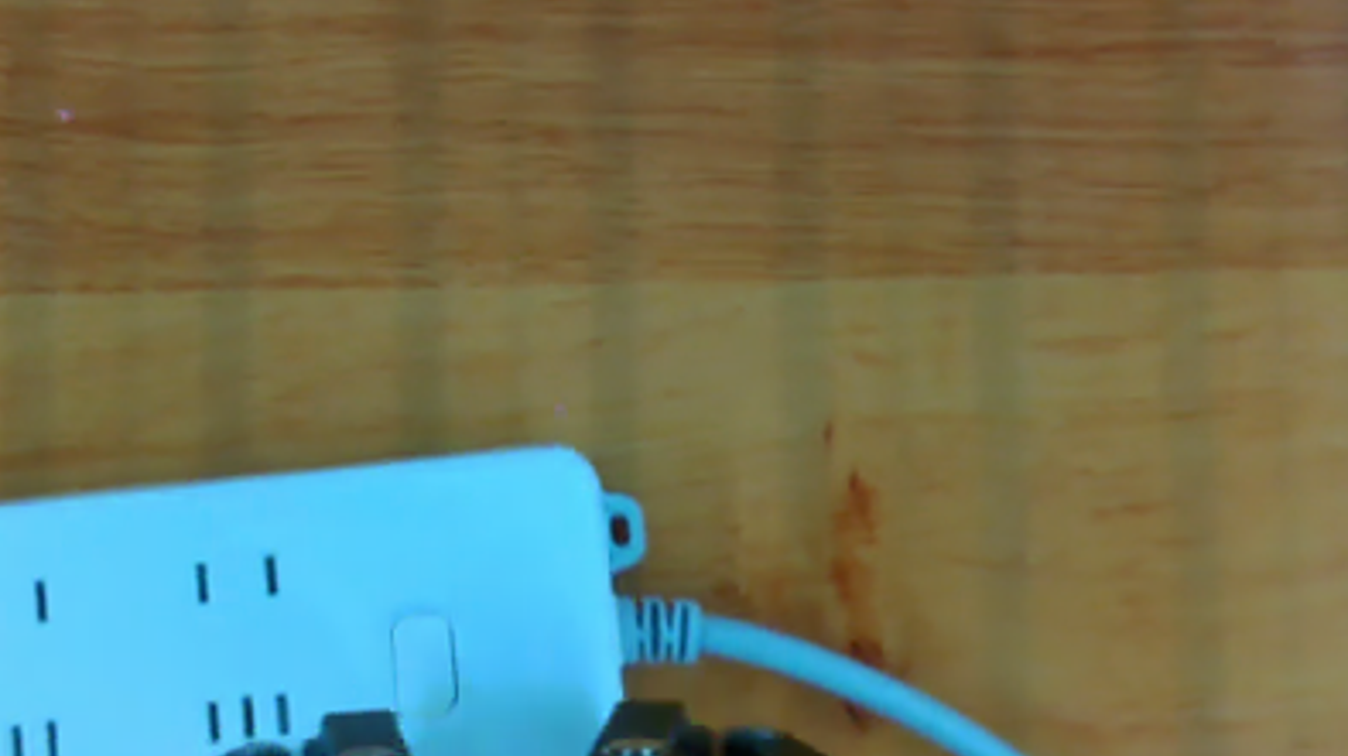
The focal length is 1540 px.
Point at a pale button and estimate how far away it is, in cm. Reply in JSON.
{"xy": [419, 668], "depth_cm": 28.8}
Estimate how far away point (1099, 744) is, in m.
0.319
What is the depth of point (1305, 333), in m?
0.325
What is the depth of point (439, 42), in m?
0.323
